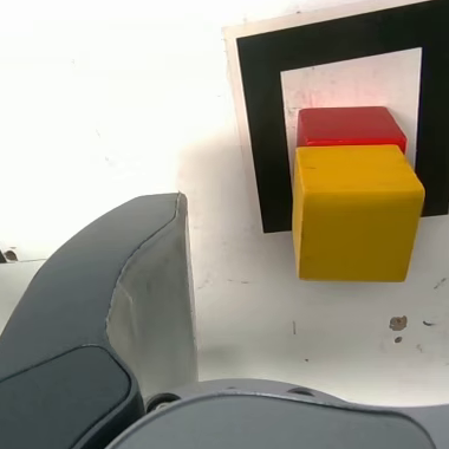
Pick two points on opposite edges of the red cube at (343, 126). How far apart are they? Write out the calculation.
True size ≈ 4.3 cm
Edges: (298, 123), (401, 130)
Apparent size = √((401 - 298)² + (130 - 123)²) = 103 px
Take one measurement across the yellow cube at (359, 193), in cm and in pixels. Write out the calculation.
True size ≈ 5.3 cm
Edges: (359, 145), (359, 280)
Apparent size = 280 - 145 = 135 px
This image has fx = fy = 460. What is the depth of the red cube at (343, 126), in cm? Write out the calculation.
Distance from the camera = focal length · true size / apparent size = 460 · 4.3 / 103 = 19.2 cm
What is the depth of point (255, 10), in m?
0.202
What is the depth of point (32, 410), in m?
0.066
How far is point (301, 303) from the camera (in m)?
0.290
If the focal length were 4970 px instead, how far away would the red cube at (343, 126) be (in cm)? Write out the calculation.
Distance from the camera = focal length · true size / apparent size = 4970 · 4.3 / 103 = 207.5 cm
